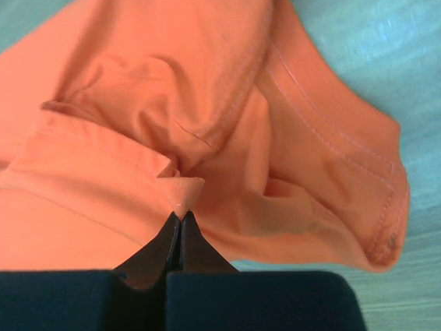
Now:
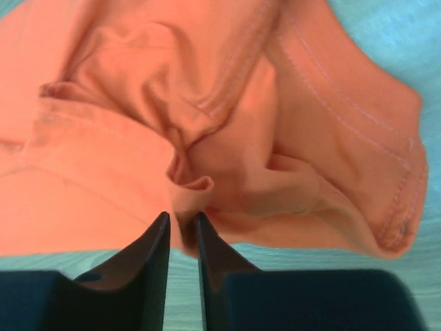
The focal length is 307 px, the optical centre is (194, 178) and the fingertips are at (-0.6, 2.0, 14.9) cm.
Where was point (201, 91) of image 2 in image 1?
[199, 121]
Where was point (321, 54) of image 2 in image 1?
[309, 88]
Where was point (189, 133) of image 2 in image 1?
[188, 159]
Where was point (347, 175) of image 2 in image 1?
[337, 196]
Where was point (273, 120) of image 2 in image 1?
[267, 146]
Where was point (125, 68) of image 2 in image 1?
[125, 97]
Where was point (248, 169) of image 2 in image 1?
[245, 192]
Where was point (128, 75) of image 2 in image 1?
[127, 103]
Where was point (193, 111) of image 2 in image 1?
[191, 139]
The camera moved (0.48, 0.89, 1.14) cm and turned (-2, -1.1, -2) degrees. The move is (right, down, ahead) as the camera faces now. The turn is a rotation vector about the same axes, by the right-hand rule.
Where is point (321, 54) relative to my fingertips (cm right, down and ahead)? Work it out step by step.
In image 1: (309, 88)
Lens distortion: small
With the camera's turn undone = (309, 88) rotated by (2, 1.1, 2) degrees = (320, 80)
Parallax in y = 80 - 54 = 26 px
Pixels from centre = 80 - 178 = -98 px
Depth = (focal length * move down - pixels from centre * move ahead) / parallax = (307 * 0.89 - (-98) * 1.14) / 26 = (273.23 - (-111.72)) / 26 = 384.95 / 26 = 14.8 cm
Right of the camera = (x - centre x) * depth / focal length = (321 - 194) * 14.8 / 307 = 6.1 cm
Down from the camera = (y - centre y) * depth / focal length = (54 - 178) * 14.8 / 307 = -6.0 cm
From the fingertips = (right, down, depth) - fingertips = (6.1, -6.0, 14.8) - (-0.6, 2.0, 14.9) = (6.7, -8.0, -0.1) cm
Would the fingertips close on that exact spot? no
